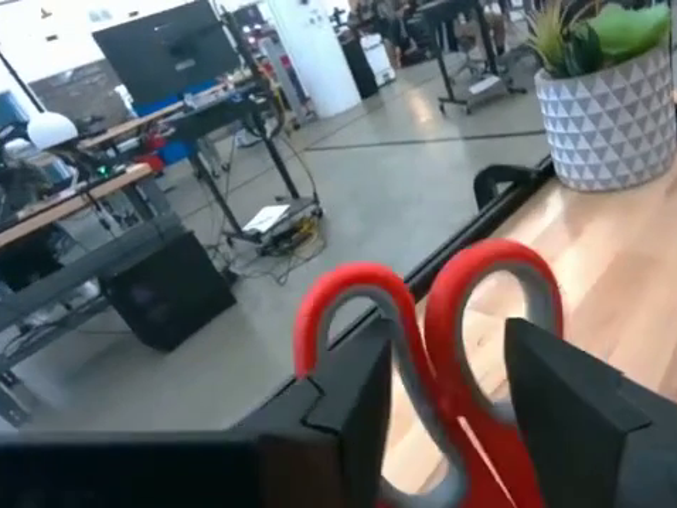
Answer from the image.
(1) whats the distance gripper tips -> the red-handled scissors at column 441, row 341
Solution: 0.7 cm.
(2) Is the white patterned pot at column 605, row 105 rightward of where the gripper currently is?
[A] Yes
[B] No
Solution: A
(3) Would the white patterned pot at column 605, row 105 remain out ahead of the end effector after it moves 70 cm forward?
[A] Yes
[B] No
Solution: B
